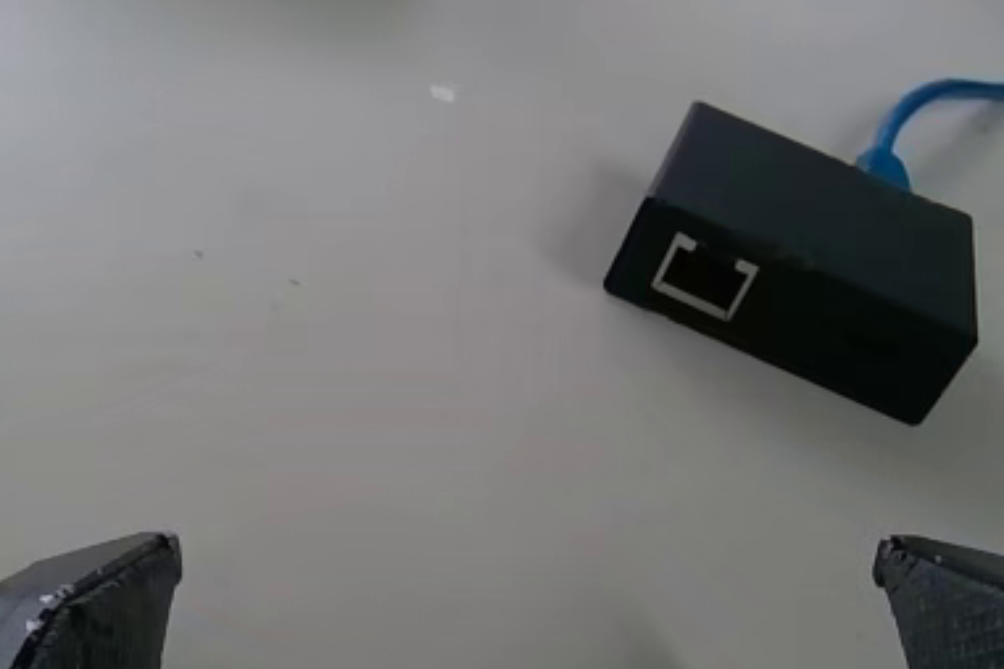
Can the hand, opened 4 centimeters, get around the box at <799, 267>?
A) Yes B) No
B
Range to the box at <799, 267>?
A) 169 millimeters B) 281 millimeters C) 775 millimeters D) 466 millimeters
A
